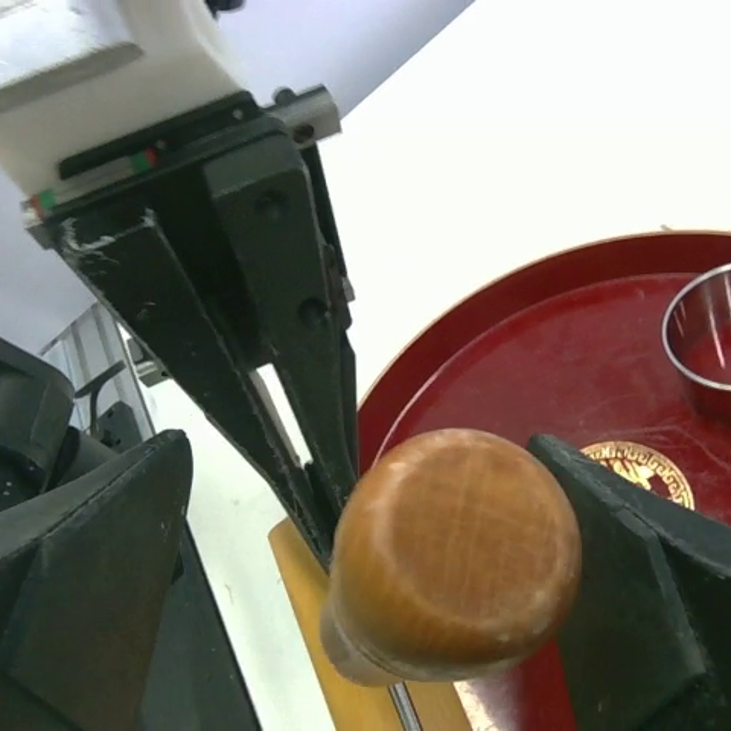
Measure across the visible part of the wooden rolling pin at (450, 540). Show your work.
Real size ≈ 3.2 cm
Edges: (450, 428), (450, 681)
Size in pixels = 681 - 428 = 253 px
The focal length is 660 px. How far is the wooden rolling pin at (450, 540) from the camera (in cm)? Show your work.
Distance from the camera = focal length * real size / size in pixels = 660 * 3.2 / 253 = 8.3 cm
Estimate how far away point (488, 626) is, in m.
0.078
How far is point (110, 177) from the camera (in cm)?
15.5
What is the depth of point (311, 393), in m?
0.183
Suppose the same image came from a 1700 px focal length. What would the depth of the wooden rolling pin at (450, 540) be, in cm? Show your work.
Distance from the camera = focal length * real size / size in pixels = 1700 * 3.2 / 253 = 21.5 cm
